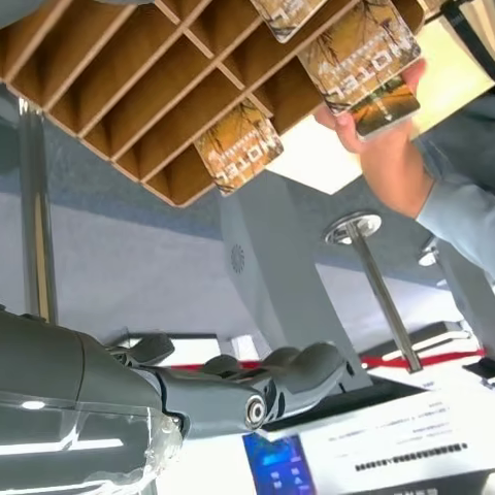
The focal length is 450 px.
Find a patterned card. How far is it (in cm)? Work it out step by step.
Position in the image: (238, 146)
Opposite edges: (207, 169), (270, 122)
Size in the image = sqrt((270 - 207)^2 + (169 - 122)^2) = 79 px
Real size: about 5.1 cm
Depth = focal length * real size / size in the image = 450 * 5.1 / 79 = 29.1 cm
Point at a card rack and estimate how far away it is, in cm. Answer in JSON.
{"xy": [180, 64], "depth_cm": 25.8}
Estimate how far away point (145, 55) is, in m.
0.243
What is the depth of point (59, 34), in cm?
26.1
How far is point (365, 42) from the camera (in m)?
0.232
